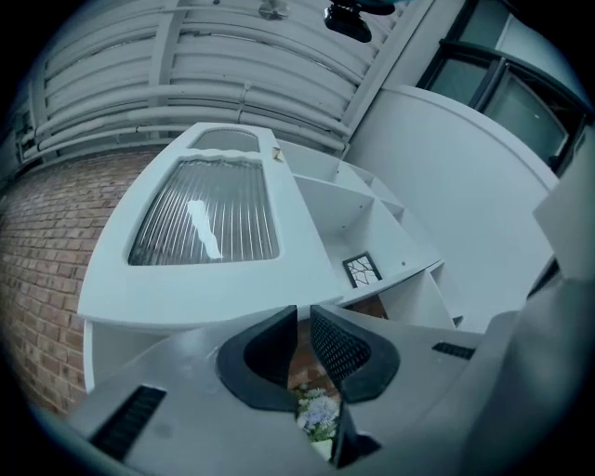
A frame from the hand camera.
- Estimate depth: the spot at pixel x=430, y=248. Answer in cm.
- 52.7 centimeters
- Is the spot at pixel x=287, y=280 farther from the camera than the spot at pixel x=317, y=140?
- no
- Is the spot at pixel x=212, y=284 located more distant from the camera compared to the spot at pixel x=249, y=188?
- no
- What's the distance to the spot at pixel x=405, y=309 from the camera position? Answer in cm.
- 39.0 centimeters
